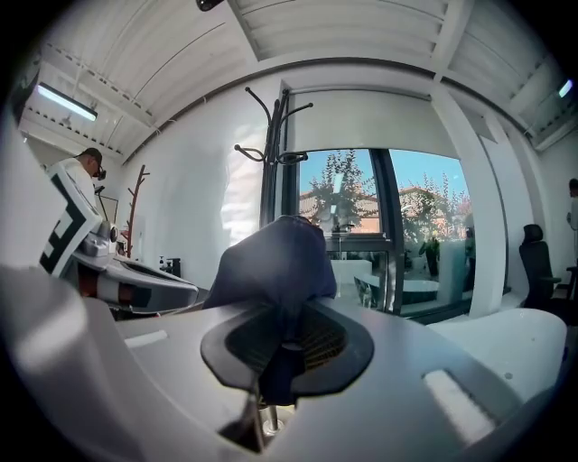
Tell me the distance from the viewpoint to pixel (409, 304). Measure in centimeters. Answer in a sentence. It's about 74.8cm away.
What's the distance to the stand seen at (271, 170) from the camera position (centimeters)? Tell me briefly. About 43.6cm from the camera.
Along the viewing direction, how far away is pixel (317, 208) (centimeters)? Answer in a sentence. Pixel (317, 208) sits about 94.6cm away.
Is pixel (359, 142) nearer than 40cm to the camera or not? no
Quick one: depth of pixel (408, 192) (centimeters)? Tell me briefly. Close to 77.3cm.
what's the real distance pixel (408, 192) to the stand seen at (271, 170)
Measure in centimeters. Tell me briefly. About 96.3cm apart.
Report the depth value at pixel (248, 125). Measure in centimeters. Tell me briefly. Somewhere near 84.0cm.
